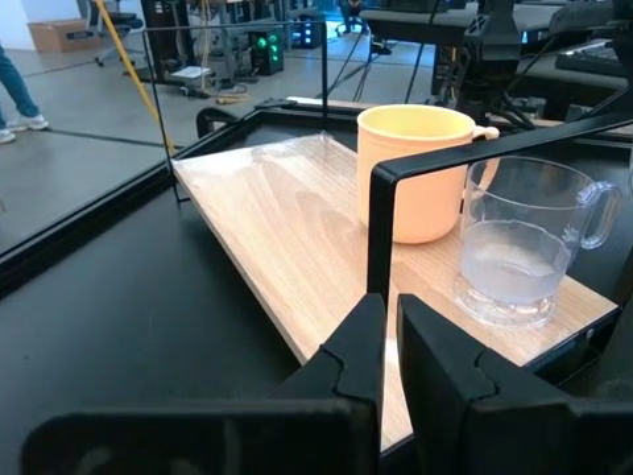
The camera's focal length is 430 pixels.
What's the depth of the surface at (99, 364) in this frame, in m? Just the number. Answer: 0.318
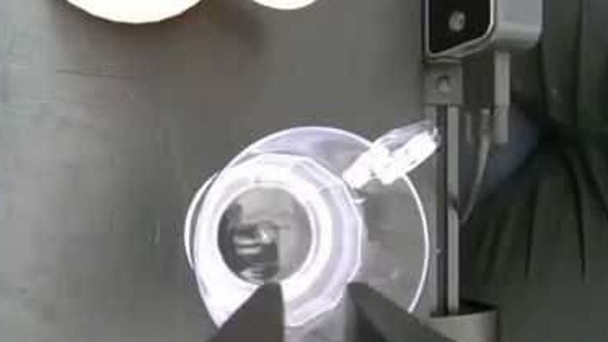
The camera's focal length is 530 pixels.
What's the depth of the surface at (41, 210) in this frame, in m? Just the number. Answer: 0.212
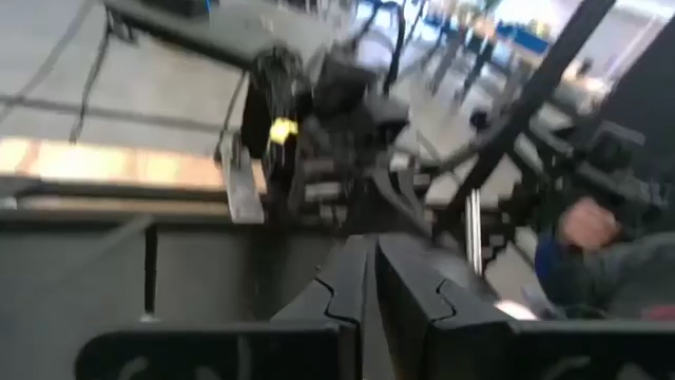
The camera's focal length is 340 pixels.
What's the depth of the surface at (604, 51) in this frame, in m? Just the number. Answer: 2.835
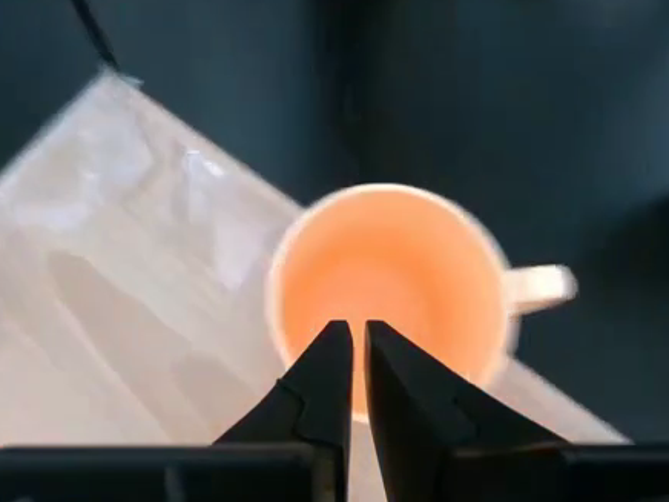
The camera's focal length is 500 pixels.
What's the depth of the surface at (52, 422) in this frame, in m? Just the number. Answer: 0.228
